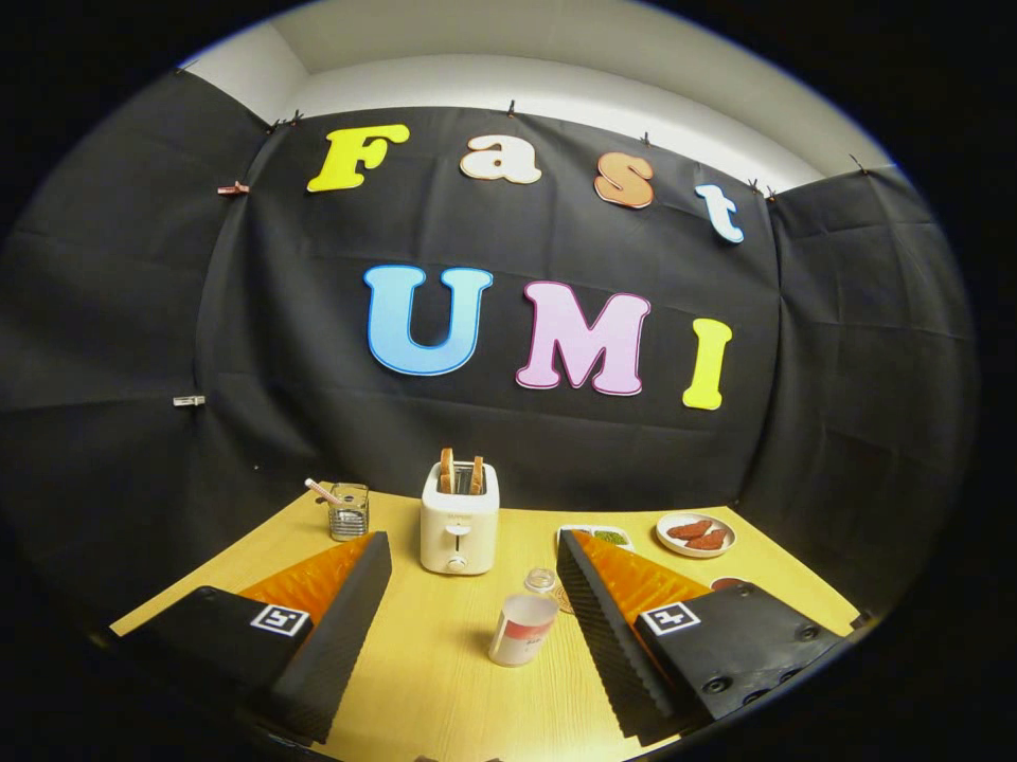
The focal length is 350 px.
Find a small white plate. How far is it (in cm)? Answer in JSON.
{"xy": [672, 520], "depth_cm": 66.4}
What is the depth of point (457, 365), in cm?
83.0
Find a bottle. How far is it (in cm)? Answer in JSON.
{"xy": [531, 606], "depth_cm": 28.4}
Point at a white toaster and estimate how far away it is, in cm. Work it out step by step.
Position in the image: (456, 514)
Opposite edges: (419, 518), (497, 519)
Apparent size = √((497 − 419)² + (519 − 518)²) = 78 px
True size ≈ 11.3 cm
Distance from the camera = focal length × true size ÷ apparent size = 350 × 11.3 ÷ 78 = 50.7 cm
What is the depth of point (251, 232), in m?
0.738
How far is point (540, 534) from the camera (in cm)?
65.8
